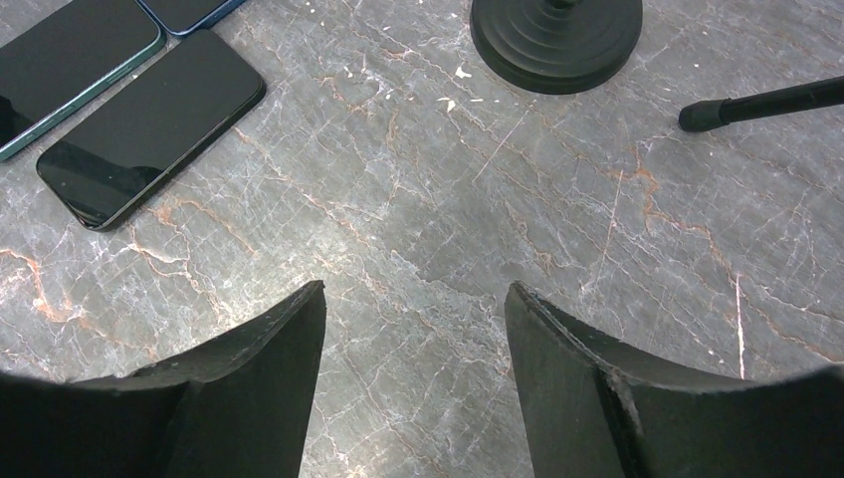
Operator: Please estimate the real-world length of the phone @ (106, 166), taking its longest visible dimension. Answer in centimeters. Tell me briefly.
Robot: Roughly 14.7 cm.
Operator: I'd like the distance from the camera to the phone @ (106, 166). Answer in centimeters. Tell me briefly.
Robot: About 27.5 cm.
